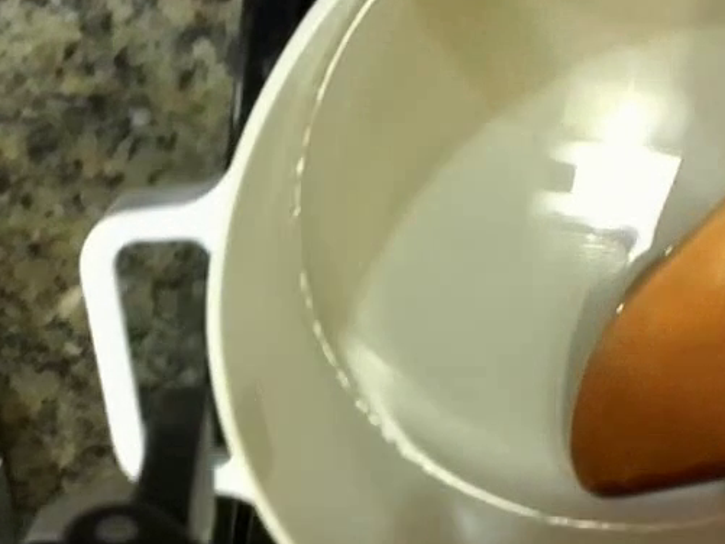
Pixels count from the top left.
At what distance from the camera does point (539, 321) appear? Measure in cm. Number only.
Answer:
35.8
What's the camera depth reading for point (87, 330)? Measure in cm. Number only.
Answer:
44.5
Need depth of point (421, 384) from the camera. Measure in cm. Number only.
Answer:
35.4
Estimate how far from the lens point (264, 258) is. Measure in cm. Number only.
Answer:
27.9
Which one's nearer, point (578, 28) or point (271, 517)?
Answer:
point (271, 517)
